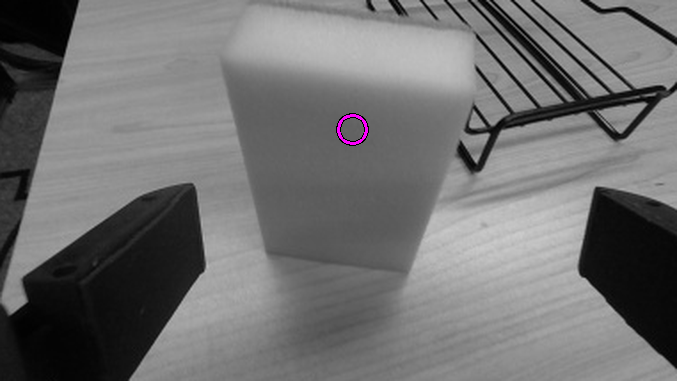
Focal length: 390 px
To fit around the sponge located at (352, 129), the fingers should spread 6.7 centimeters.
